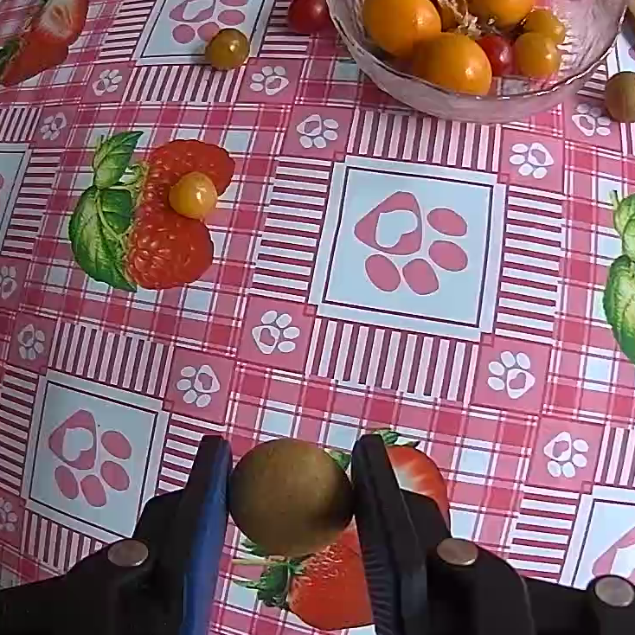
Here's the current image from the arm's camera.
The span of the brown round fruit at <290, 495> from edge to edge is 2.7 cm.
